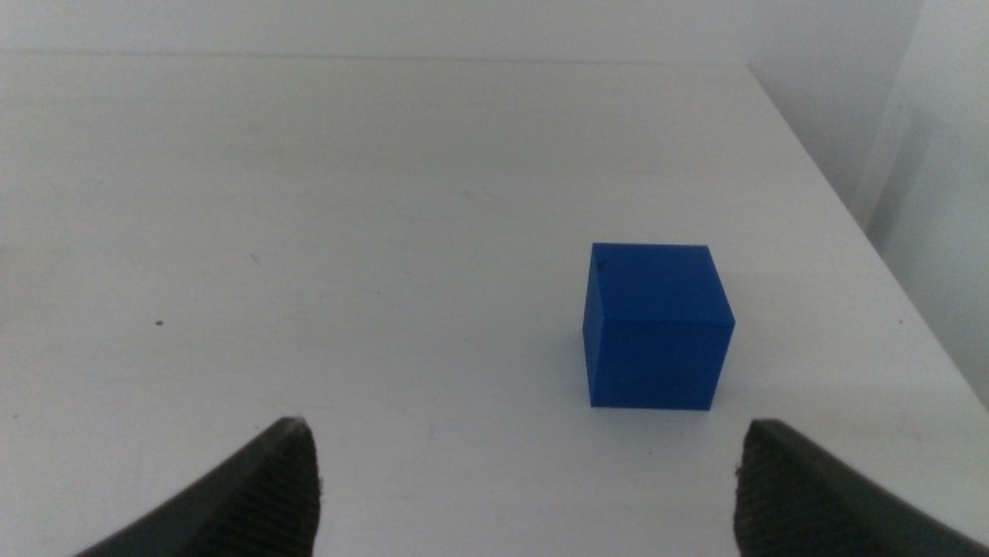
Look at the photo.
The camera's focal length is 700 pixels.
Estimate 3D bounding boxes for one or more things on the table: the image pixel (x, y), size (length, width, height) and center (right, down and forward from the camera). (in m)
1. blue cube: [659, 321], [0.055, 0.046, 0.055], [0.066, 0.023, 0.305] m

